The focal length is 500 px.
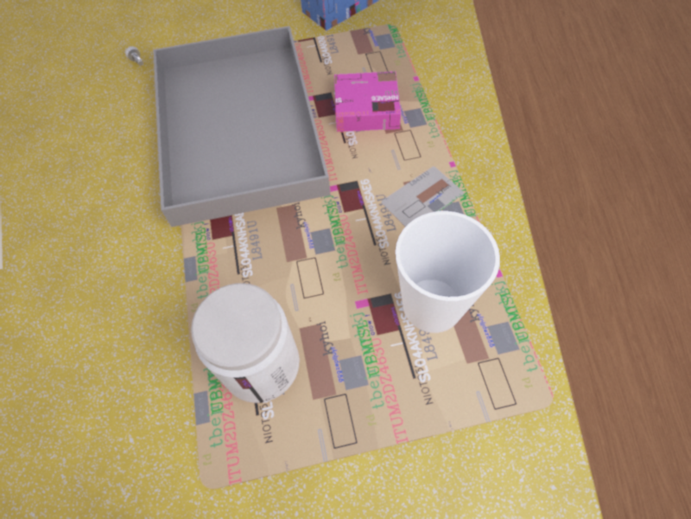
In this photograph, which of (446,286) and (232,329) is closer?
(232,329)

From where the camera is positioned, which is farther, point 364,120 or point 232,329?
point 364,120

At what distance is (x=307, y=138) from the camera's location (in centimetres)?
64.1

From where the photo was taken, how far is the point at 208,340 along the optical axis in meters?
0.395

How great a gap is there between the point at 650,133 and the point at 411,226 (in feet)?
4.646

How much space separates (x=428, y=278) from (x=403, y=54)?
36.2 cm

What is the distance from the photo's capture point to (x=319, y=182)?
57.5 cm

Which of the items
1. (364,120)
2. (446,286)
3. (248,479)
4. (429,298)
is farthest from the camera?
(364,120)

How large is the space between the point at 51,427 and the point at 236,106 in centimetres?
43.7

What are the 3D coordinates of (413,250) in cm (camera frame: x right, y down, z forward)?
(6.5, -0.9, 47.9)

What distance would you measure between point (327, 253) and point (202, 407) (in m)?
0.208

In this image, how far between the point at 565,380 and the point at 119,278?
483 millimetres

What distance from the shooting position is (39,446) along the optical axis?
473mm

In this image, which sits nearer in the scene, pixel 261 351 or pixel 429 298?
pixel 261 351

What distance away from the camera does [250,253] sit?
0.565 m

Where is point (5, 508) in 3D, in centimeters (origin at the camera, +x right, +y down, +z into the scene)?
(-30.6, 22.4, 44.9)

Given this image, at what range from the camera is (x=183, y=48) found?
69.1cm

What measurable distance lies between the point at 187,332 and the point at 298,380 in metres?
0.130

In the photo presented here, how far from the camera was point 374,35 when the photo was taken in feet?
2.419

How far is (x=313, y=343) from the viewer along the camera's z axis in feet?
1.675

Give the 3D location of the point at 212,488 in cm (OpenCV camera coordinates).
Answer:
(-11.9, 20.6, 44.8)

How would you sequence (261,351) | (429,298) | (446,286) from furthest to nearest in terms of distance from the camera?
1. (446,286)
2. (429,298)
3. (261,351)

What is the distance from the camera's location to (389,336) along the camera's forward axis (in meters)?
0.512
